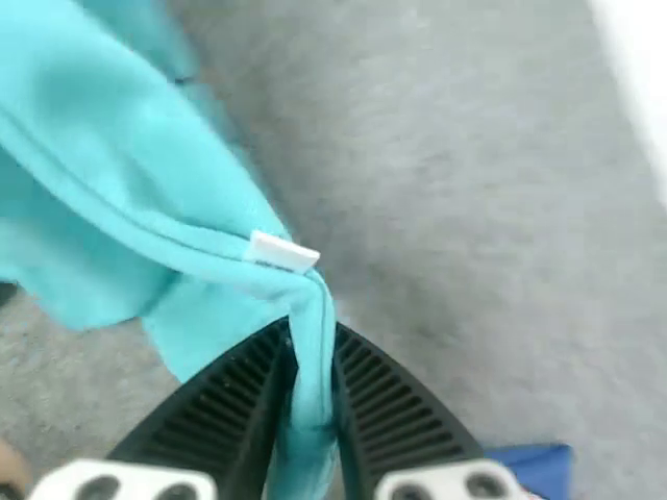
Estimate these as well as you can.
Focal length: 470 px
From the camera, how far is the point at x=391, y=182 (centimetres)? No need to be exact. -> 33
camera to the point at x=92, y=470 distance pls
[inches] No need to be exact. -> 3
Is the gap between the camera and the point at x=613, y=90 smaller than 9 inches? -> No.
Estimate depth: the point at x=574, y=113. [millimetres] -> 385
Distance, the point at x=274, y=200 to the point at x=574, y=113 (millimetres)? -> 259
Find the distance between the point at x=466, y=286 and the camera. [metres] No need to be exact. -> 0.36
